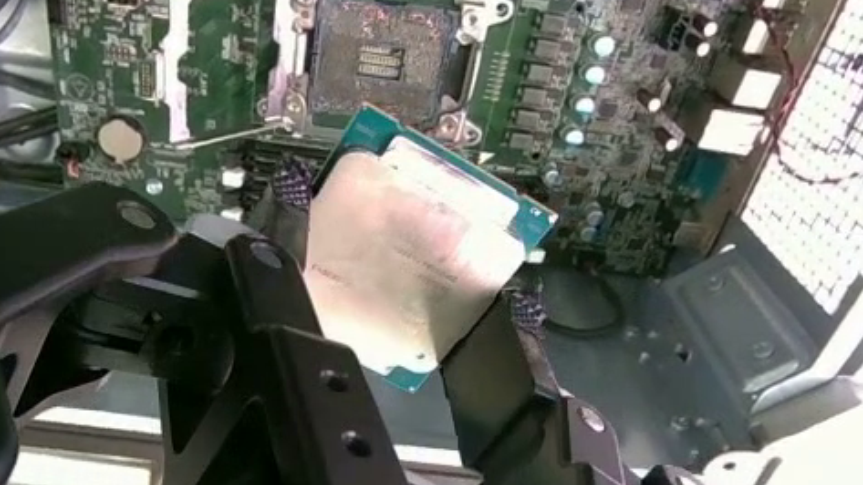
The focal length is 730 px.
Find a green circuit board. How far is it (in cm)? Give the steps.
Location: (228, 19)
Edge pixels: (57, 77), (703, 77)
Span in the image = 703 - 57 = 646 px
True span ≈ 28.4 cm
Distance from the camera = focal length · true span / span in the image = 730 · 28.4 / 646 = 32.1 cm
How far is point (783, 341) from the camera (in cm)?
25.8
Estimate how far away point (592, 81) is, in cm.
30.8
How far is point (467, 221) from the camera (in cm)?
13.9
